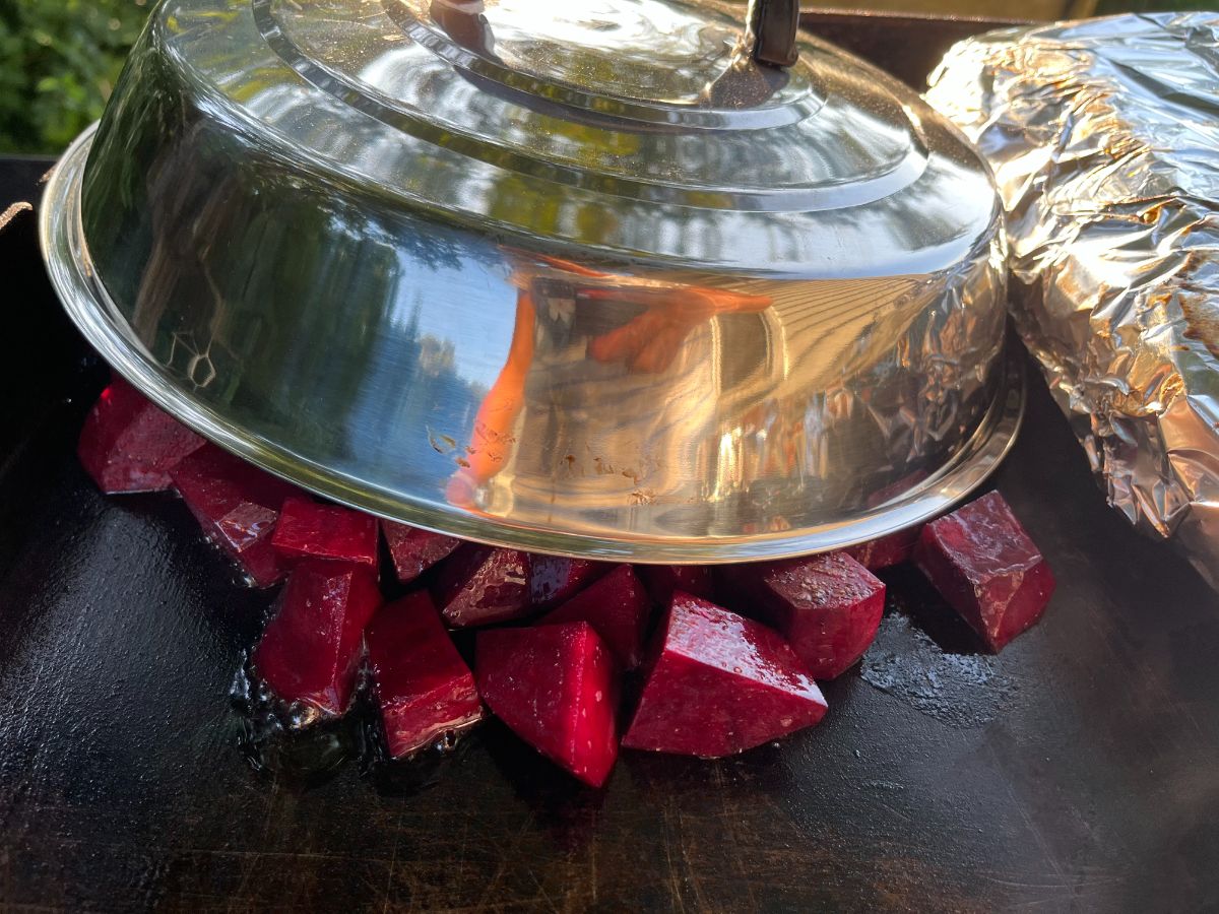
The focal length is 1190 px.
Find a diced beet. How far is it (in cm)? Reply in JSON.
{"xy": [719, 684], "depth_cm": 27.3}
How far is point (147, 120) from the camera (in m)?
0.29
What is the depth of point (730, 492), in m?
0.27
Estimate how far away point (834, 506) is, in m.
0.29
